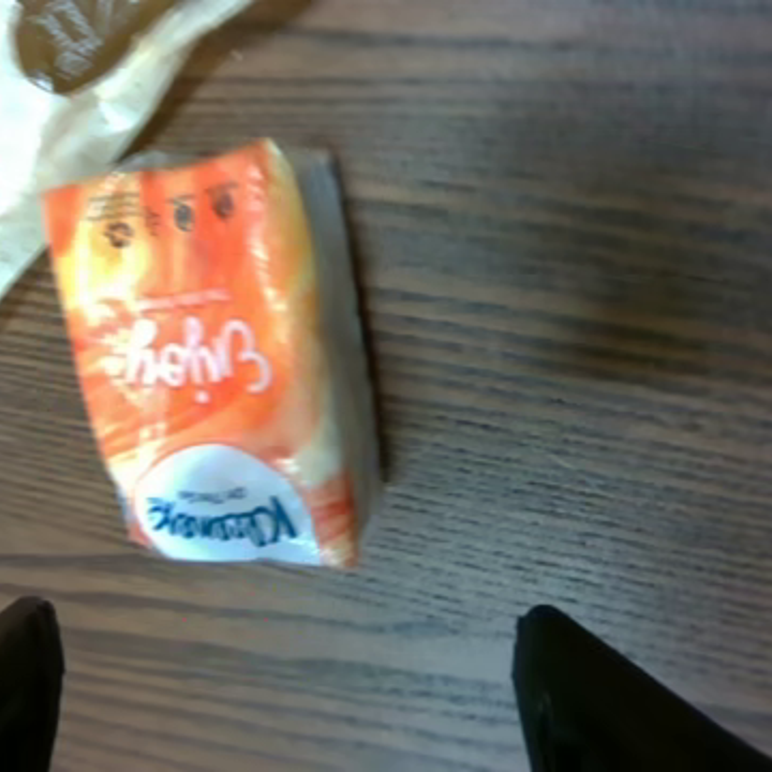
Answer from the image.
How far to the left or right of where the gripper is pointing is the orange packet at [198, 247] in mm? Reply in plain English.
Maybe 18 mm left.
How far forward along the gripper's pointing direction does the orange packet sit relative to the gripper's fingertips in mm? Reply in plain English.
About 44 mm.
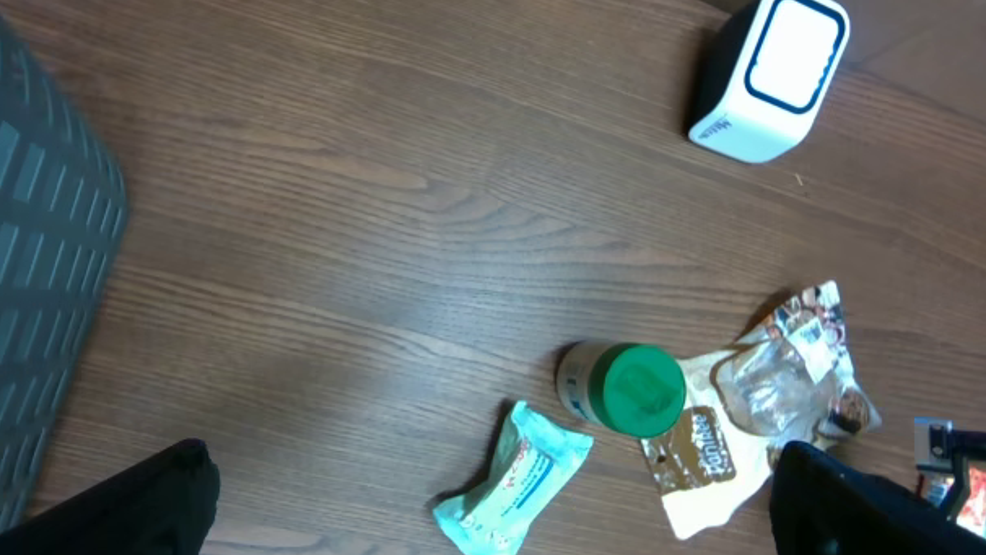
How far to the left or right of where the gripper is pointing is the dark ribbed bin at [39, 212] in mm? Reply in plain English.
Maybe 209 mm left.
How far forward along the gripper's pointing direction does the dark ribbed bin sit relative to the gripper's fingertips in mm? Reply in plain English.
About 170 mm.
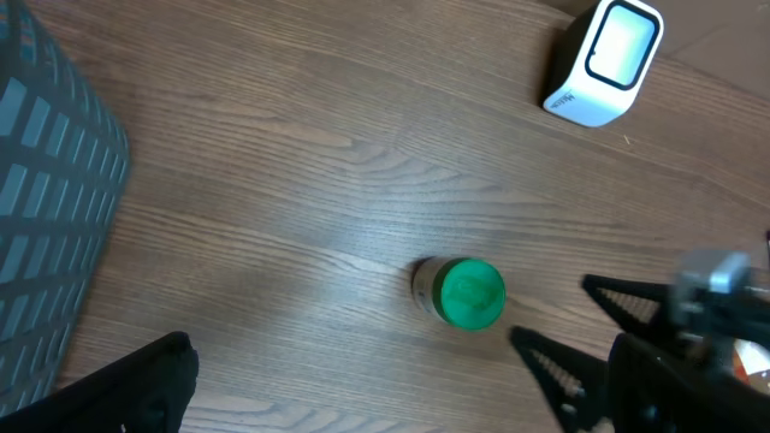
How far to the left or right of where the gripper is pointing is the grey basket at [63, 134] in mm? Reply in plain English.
Maybe 189 mm left.
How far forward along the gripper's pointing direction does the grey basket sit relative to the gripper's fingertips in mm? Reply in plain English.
About 152 mm.
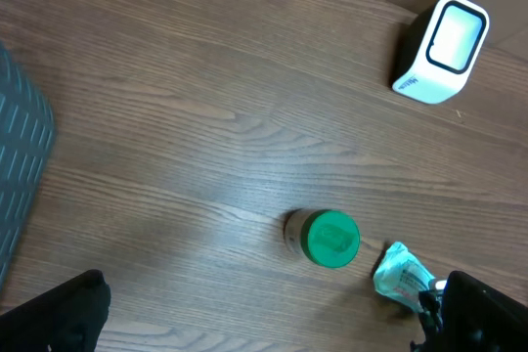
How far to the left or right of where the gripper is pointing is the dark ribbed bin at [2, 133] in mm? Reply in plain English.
Maybe 208 mm left.
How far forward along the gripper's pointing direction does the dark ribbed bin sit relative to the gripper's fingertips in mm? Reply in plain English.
About 169 mm.
